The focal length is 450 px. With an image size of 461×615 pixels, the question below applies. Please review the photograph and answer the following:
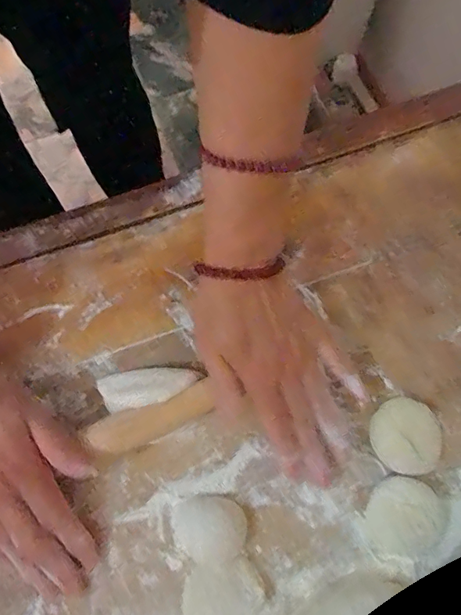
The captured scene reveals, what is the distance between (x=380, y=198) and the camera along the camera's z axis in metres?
0.43

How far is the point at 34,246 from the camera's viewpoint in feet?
1.41

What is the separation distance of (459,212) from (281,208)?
6.75 inches

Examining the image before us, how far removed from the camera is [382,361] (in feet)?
1.25

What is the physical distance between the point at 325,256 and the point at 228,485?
0.21 metres

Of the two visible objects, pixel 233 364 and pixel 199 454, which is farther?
pixel 199 454

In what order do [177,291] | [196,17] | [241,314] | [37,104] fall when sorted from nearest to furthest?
1. [196,17]
2. [241,314]
3. [177,291]
4. [37,104]

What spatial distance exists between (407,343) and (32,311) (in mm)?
324

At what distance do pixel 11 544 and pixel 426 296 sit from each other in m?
0.38

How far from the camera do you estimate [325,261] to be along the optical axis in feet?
1.33

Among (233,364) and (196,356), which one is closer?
(233,364)

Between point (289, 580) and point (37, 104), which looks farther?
point (37, 104)

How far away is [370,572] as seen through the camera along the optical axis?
13.21 inches

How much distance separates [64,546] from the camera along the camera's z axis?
0.32 meters

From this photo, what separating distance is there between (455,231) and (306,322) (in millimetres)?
190

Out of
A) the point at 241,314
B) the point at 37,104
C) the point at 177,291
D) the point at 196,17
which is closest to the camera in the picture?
the point at 196,17

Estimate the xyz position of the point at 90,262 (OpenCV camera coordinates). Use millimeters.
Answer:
(-125, -40, 402)

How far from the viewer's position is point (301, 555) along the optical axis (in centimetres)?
34.0

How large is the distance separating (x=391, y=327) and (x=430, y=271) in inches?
2.66

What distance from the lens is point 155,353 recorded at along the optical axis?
15.05 inches

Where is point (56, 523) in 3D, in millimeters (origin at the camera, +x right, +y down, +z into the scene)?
(-124, 153, 320)

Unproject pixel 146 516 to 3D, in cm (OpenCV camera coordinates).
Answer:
(-6.5, 16.1, 34.6)

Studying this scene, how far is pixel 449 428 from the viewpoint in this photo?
365 mm
